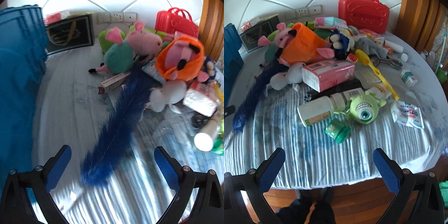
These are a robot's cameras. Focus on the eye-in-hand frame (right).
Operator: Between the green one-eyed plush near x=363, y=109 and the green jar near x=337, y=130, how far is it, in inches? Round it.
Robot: around 3 in
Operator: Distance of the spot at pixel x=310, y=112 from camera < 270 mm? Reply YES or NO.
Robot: YES
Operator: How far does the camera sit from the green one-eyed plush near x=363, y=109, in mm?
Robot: around 206 mm
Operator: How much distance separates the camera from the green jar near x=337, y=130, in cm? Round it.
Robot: around 20 cm
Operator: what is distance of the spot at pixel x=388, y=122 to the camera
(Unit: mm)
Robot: around 234 mm
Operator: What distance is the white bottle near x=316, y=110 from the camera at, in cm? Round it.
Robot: around 21 cm
